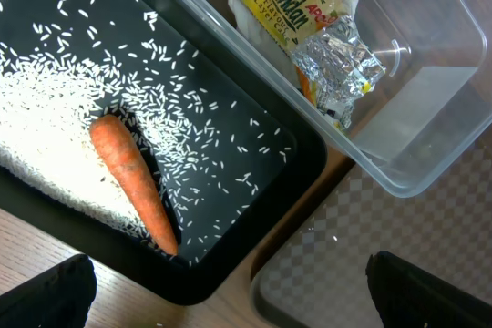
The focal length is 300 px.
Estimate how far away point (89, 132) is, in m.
0.22
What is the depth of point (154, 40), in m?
0.23
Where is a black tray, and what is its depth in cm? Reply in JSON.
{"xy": [185, 285], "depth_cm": 28.1}
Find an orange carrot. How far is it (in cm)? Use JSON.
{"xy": [112, 140], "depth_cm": 21.8}
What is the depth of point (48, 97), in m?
0.23
